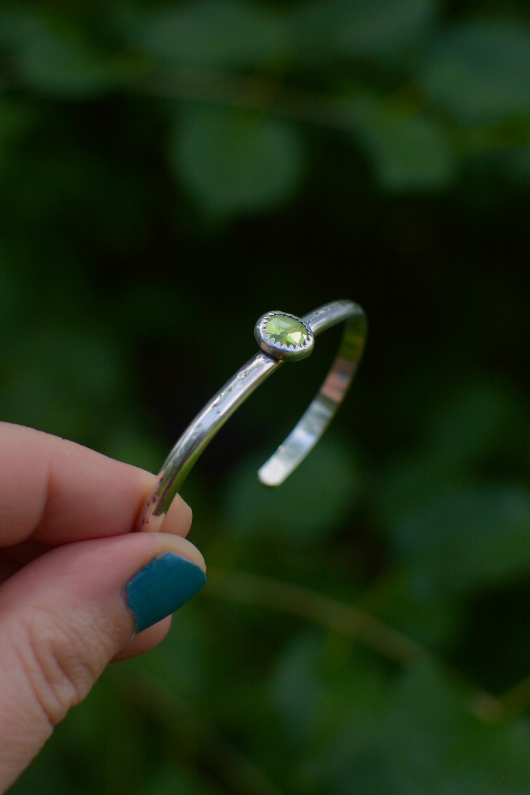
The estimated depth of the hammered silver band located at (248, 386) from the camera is 16.8 centimetres.
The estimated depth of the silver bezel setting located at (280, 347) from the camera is 17.3 centimetres.
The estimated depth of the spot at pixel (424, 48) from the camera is 21.5 centimetres.
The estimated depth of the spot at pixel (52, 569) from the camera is 16.5 centimetres.
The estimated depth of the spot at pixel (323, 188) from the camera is 24.8 centimetres.
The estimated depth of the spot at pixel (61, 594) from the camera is 16.0 centimetres.
